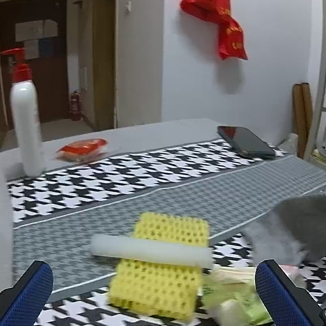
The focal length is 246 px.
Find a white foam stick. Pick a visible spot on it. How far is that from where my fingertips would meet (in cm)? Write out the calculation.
Where the fingertips would meet: at (152, 254), depth ≈ 13.1 cm
White foam stick: at (151, 252), depth ≈ 19.9 cm
Forward = object depth - fingertip depth = 19.9 - 13.1 = 6.8 cm
Right of the fingertips ≈ -0.1 cm
Down from the fingertips ≈ 1.6 cm
Straight-line distance = sqrt(forward^2 + right^2 + down^2) = sqrt(6.8^2 + (-0.1)^2 + 1.6^2) = 7.0 cm
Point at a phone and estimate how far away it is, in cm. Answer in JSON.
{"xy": [247, 142], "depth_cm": 45.7}
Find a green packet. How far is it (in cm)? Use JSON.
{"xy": [235, 302], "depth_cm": 13.6}
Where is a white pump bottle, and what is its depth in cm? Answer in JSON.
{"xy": [26, 125], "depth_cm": 30.9}
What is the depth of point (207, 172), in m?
0.371
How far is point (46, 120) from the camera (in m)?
3.499
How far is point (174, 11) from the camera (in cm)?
111.5
